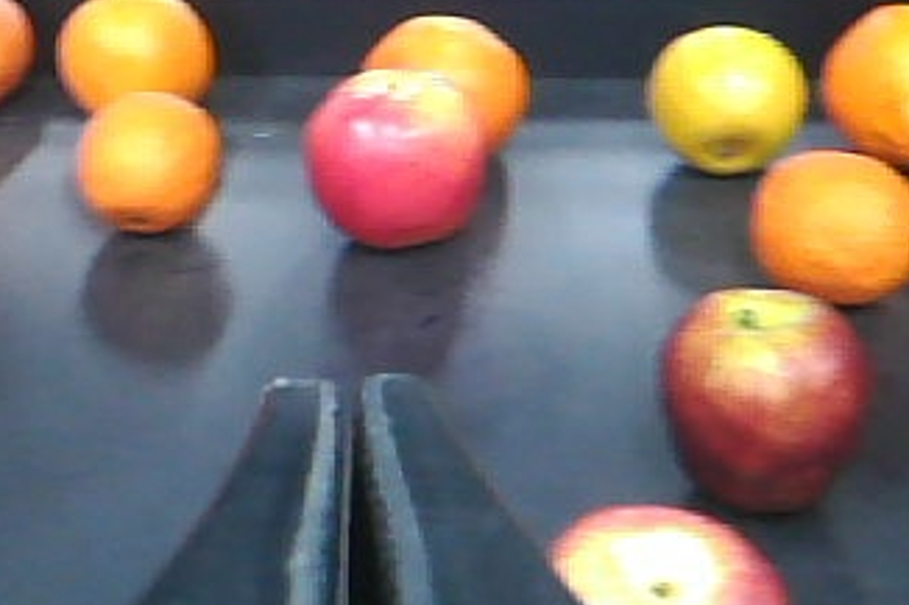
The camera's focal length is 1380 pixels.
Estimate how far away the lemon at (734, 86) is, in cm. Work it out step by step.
True size ≈ 8.3 cm
Edge pixels: (673, 149), (779, 42)
Apparent size = √((779 − 673)² + (149 − 42)²) = 151 px
Depth = focal length × true size / apparent size = 1380 × 8.3 / 151 = 75.9 cm
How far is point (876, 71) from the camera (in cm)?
76.6
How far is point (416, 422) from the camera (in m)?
0.110
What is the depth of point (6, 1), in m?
0.945
